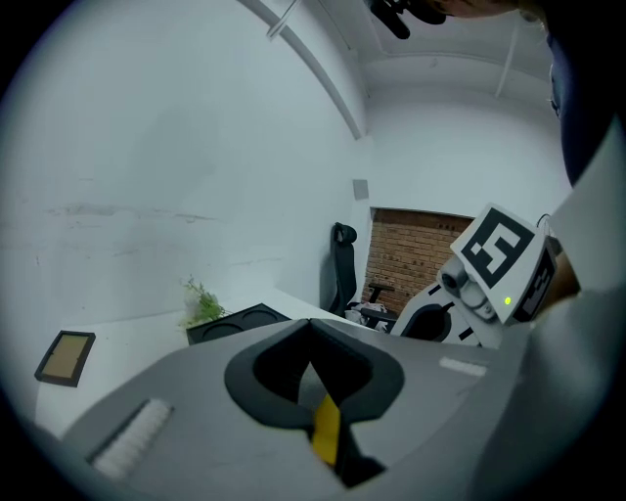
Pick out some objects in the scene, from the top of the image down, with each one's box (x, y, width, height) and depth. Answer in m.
1. black office chair: [328, 222, 69, 110], 1.080 m
2. green potted plant: [182, 277, 43, 52], 0.281 m
3. black tray: [187, 303, 104, 41], 0.328 m

